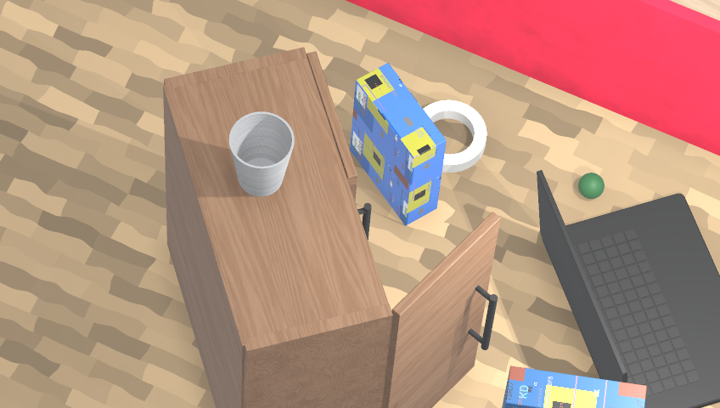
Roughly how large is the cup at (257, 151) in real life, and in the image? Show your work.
Real span ≈ 11.1 cm
Opposite edges: (245, 191), (270, 113)
Span in the image = √((270 - 245)² + (191 - 113)²) = 82 px
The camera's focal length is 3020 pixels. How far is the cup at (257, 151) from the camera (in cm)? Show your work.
Distance = focal length × real span / span in the image = 3020 × 11.1 / 82 = 408.8 cm
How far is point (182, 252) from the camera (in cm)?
434.2
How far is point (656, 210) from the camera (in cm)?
455.6
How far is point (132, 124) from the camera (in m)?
4.600
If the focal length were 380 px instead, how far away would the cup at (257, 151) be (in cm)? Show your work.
Distance = focal length × real span / span in the image = 380 × 11.1 / 82 = 51.4 cm
